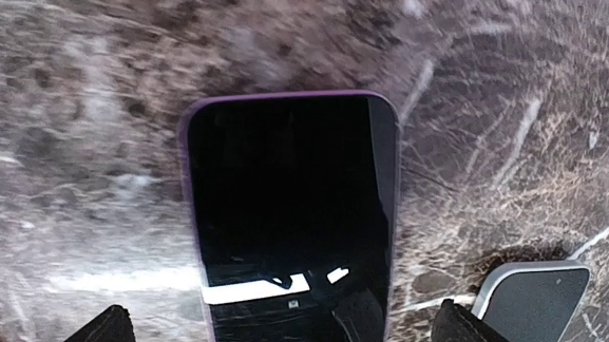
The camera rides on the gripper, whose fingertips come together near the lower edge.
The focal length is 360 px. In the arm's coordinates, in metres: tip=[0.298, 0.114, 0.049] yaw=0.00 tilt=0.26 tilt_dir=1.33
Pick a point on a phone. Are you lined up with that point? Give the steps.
Phone: pixel (291, 172)
Spot straight below the gripper: (279, 270)
Gap right in the image ≈ 0.005 m
Gap up in the image ≈ 0.037 m
Image right, in the arm's axes = (cos(yaw), sin(yaw)) = (cos(0.00), sin(0.00)) = (1.000, 0.000)
Image up, in the arm's axes = (-sin(yaw), cos(yaw)) = (0.000, 1.000)
Move = gap right × image right + gap up × image up = 0.005 × (1.000, 0.000) + 0.037 × (0.000, 1.000) = (0.005, 0.037) m
Target = tip + move = (0.298, 0.114) + (0.005, 0.037) = (0.303, 0.151) m
Distance to move = √(0.005² + 0.037²) = 0.037 m
Lined up (within 0.02 m)? 0.037 ≥ 0.02, so no
